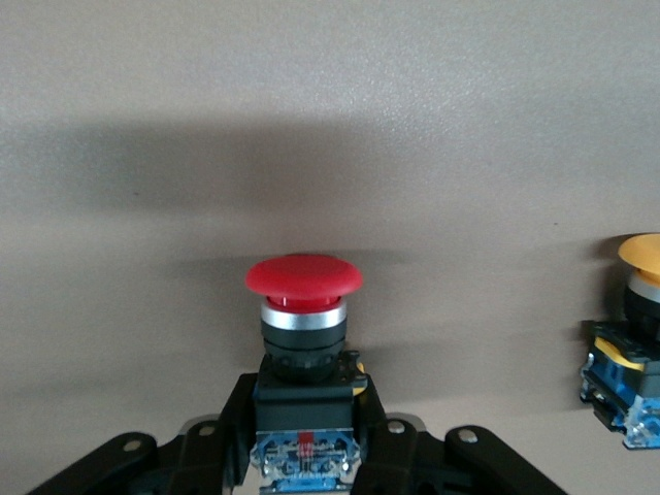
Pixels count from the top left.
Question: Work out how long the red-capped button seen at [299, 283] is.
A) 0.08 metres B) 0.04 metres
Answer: B

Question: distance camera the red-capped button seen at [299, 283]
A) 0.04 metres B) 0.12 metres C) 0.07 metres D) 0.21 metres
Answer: B

